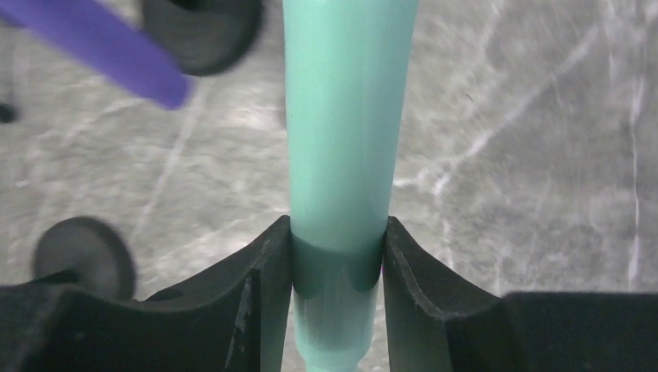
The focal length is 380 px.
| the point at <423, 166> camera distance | 292 mm. |
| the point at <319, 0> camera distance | 83 mm. |
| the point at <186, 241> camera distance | 358 mm. |
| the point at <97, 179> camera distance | 380 mm. |
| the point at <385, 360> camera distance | 316 mm. |
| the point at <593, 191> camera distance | 260 mm. |
